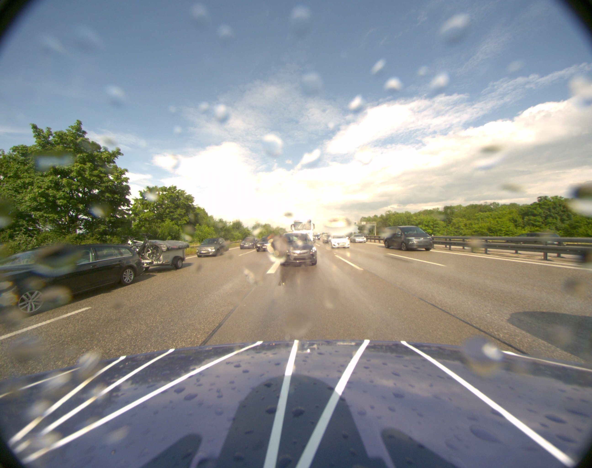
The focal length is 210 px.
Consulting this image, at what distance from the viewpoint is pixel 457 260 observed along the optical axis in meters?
10.9

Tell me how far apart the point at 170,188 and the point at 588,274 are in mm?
36029

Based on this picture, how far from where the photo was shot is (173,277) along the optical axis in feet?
29.1

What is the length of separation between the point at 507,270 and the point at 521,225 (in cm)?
6863

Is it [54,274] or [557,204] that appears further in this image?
[557,204]

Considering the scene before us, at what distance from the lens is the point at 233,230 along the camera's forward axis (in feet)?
136

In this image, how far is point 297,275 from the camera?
8844mm

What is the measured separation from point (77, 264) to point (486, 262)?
16.5 meters

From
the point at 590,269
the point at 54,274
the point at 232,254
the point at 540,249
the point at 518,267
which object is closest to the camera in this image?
the point at 590,269

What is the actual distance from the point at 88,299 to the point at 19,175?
16.4 metres

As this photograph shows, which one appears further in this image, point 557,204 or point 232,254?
point 557,204

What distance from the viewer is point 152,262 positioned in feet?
28.4

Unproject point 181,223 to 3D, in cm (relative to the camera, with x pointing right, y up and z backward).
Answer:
(-1694, 193, -3032)

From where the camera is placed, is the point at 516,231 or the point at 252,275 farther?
the point at 516,231

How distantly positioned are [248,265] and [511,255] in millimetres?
15784

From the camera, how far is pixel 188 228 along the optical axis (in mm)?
35993

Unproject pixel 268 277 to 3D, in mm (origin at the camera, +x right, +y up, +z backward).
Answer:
(-1125, -1616, -8096)

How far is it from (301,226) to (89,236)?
792 inches

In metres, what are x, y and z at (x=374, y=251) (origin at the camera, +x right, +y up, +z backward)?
(6.16, -1.24, -16.55)

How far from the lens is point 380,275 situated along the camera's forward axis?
7.90 m

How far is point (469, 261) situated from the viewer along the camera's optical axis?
9.99m

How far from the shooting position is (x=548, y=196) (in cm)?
5225

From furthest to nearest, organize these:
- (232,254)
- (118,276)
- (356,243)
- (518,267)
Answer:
1. (356,243)
2. (232,254)
3. (518,267)
4. (118,276)
